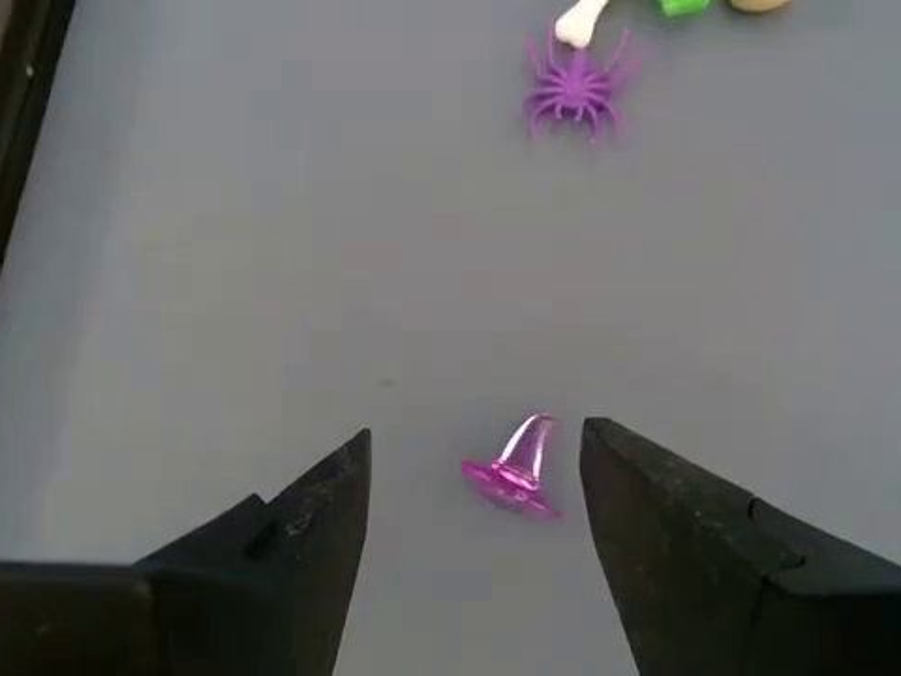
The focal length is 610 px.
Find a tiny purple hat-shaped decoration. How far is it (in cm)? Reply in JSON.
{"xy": [507, 481], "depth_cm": 13.8}
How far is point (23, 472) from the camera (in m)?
0.150
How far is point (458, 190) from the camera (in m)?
0.151
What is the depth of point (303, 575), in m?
0.065
